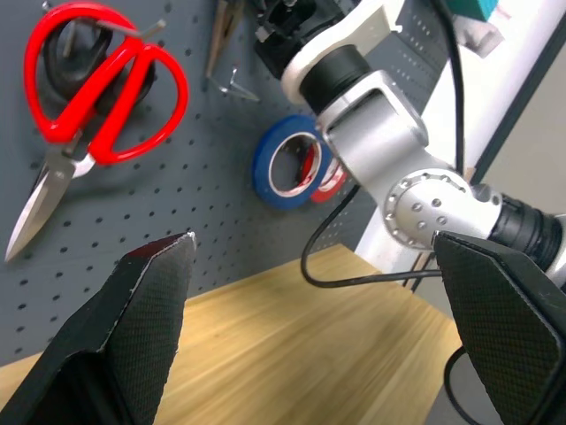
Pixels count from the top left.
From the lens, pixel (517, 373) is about 0.067 meters away.
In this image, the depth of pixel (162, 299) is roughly 0.079 meters.
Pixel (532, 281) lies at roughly 0.069 meters from the camera.
